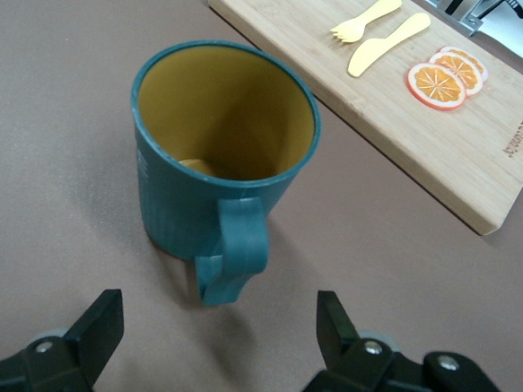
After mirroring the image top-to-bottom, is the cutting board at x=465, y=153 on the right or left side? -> right
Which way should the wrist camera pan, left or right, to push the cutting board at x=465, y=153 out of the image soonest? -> left
